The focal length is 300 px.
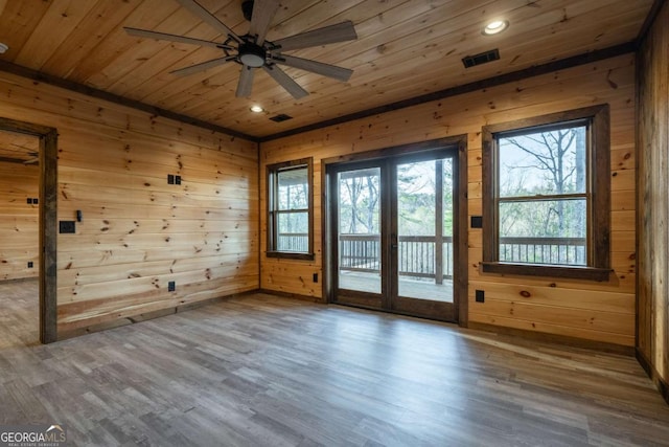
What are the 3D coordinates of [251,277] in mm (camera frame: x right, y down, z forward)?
(-1463, 957, 5324)

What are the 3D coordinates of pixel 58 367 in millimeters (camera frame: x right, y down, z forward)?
(-2339, 1220, 2559)

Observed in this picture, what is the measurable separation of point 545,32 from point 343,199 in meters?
2.94

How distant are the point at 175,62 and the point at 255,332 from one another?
289 cm

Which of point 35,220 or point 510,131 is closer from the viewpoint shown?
point 510,131

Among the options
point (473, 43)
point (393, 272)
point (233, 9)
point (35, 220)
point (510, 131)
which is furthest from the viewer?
point (35, 220)

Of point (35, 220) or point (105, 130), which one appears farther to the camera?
point (35, 220)

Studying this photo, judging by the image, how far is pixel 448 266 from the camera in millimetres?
3750

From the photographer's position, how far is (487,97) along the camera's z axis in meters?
3.35

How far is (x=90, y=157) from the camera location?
3.48m

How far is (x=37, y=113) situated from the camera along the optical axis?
10.2 feet

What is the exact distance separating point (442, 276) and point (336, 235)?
5.45 ft

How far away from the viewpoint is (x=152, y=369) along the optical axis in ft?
8.30

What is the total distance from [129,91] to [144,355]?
2965mm

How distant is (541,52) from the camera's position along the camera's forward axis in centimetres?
283

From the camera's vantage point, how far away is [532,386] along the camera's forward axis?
2.21 meters

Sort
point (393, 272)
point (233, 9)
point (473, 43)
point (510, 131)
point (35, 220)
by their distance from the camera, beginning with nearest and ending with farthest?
1. point (233, 9)
2. point (473, 43)
3. point (510, 131)
4. point (393, 272)
5. point (35, 220)

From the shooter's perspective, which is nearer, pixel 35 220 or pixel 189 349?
pixel 189 349

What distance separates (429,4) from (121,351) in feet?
13.1

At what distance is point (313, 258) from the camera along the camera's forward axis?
4746 mm

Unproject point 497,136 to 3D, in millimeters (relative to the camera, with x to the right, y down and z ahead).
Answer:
(1801, -961, 3352)

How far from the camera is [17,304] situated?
4.73 metres

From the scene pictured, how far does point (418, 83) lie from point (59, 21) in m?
3.28
